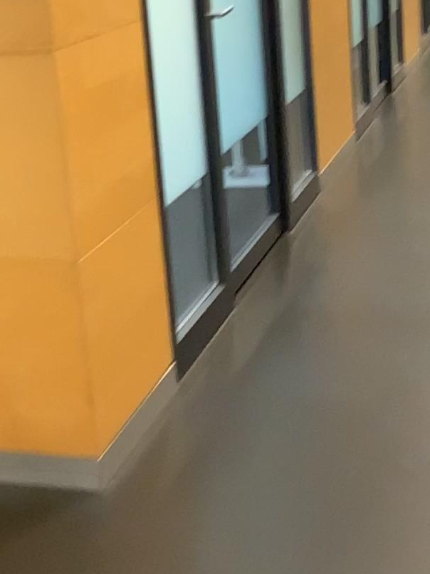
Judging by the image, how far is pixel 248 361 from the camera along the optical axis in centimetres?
356

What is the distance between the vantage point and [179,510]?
2.72 metres

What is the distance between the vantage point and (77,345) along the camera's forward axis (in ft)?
8.97

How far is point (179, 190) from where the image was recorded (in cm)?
347

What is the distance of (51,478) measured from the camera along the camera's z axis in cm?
285

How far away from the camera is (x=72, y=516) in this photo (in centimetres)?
274

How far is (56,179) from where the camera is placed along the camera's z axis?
2.59 m

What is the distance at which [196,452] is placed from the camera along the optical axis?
3.01 metres

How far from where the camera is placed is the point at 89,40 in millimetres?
2697
